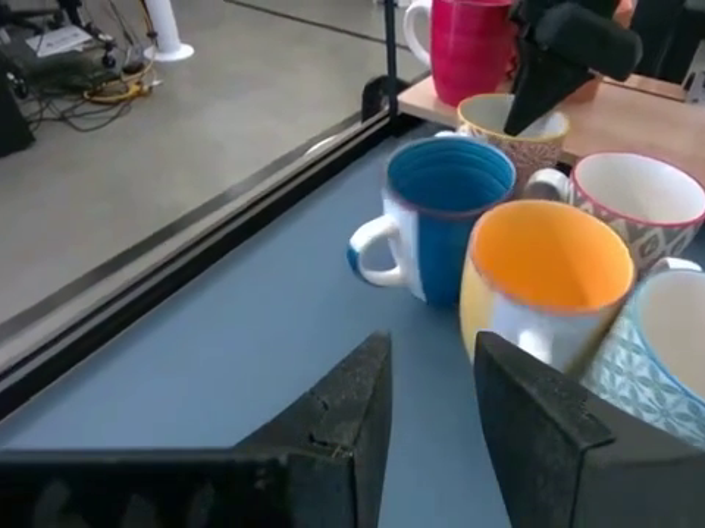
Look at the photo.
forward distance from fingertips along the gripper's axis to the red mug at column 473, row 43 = 16 in
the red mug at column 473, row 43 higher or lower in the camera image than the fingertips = higher
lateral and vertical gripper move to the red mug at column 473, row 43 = 3 in right, 4 in up
